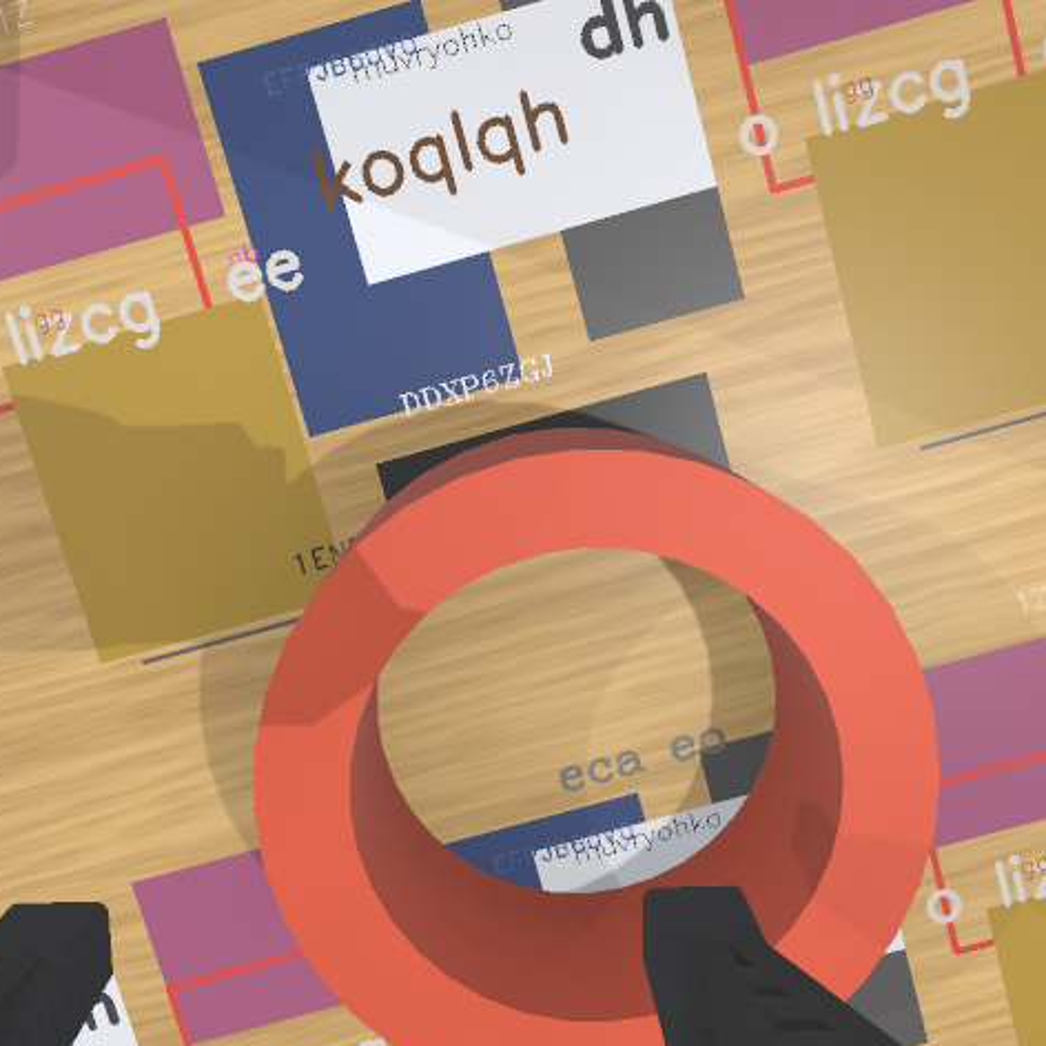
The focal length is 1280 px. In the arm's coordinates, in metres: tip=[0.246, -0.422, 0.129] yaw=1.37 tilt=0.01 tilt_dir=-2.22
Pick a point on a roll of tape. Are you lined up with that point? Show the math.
Roll of tape: pixel (579, 954)
Spot straight below the gripper: (441, 608)
Error right in the image ≈ 0.024 m
Error up in the image ≈ -0.057 m
Image right, in the arm's axes = (cos(yaw), sin(yaw)) = (cos(1.37), sin(1.37)) = (0.199, 0.980)
Image up, in the arm's axes = (-sin(yaw), cos(yaw)) = (-0.980, 0.199)
Move = error right * image right + error up * image up = 0.024 * (0.199, 0.980) + (-0.057) * (-0.980, 0.199) = (0.061, 0.012) m
Target = tip + move = (0.246, -0.422) + (0.061, 0.012) = (0.307, -0.410) m
Distance to move = sqrt(0.061^2 + 0.012^2) = 0.062 m
Lined up (within 0.02 m)? 0.062 >= 0.02, so no
